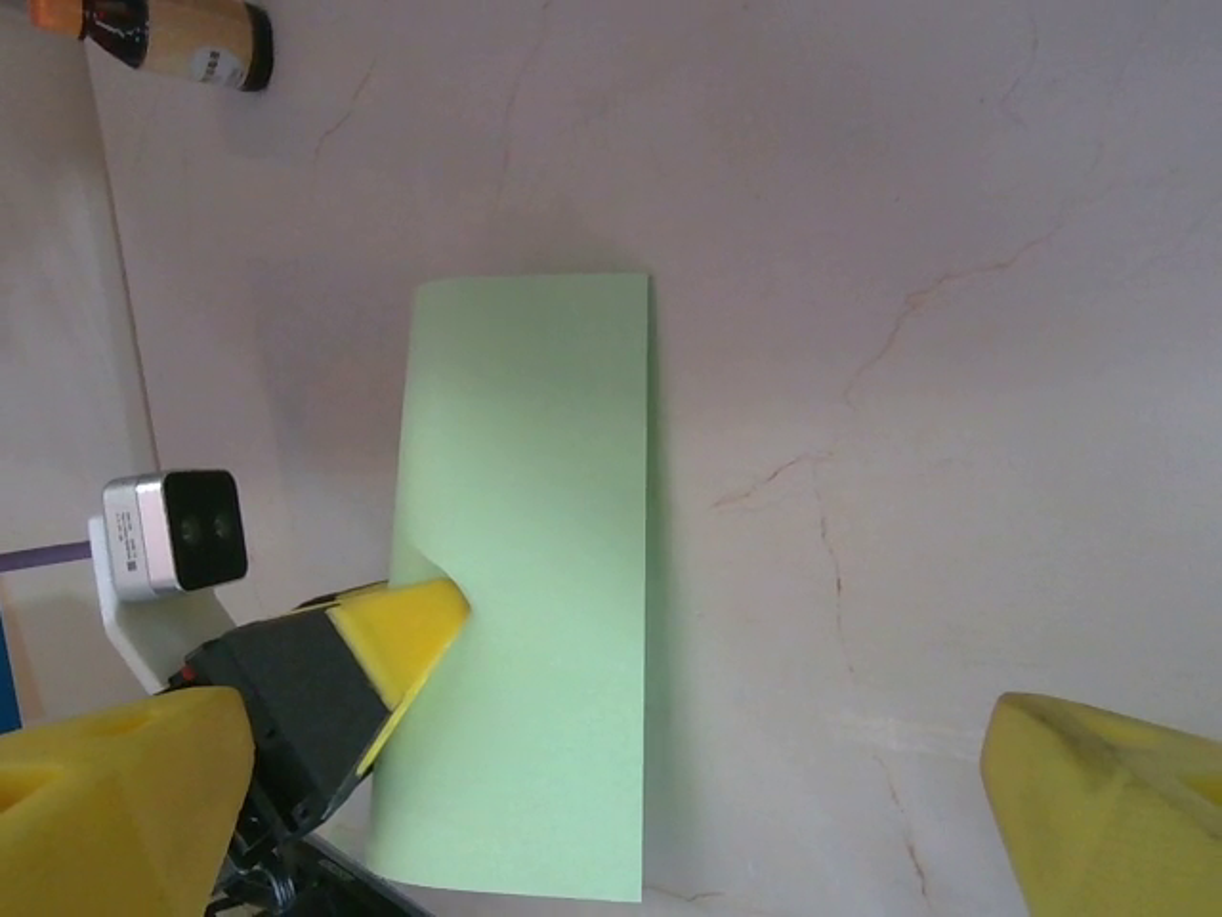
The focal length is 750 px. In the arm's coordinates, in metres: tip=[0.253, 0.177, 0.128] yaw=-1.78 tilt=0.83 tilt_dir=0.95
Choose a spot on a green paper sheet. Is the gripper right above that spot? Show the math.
Green paper sheet: at (506, 778)
Spot straight below the gripper: (967, 544)
Error right in the image ≈ -0.116 m
Error up in the image ≈ -0.091 m
Image right, in the arm's axes = (cos(yaw), sin(yaw)) = (cos(-1.78), sin(-1.78)) = (-0.208, -0.978)
Image up, in the arm's axes = (-sin(yaw), cos(yaw)) = (0.978, -0.208)
Move = error right × image right + error up × image up = -0.116 × (-0.208, -0.978) + (-0.091) × (0.978, -0.208) = (-0.065, 0.132) m
New position = tip + move = (0.253, 0.177) + (-0.065, 0.132) = (0.188, 0.309) m
Distance to move = √((-0.065)² + 0.132²) = 0.147 m
Lined up (within 0.02 m)? 0.147 ≥ 0.02, so no
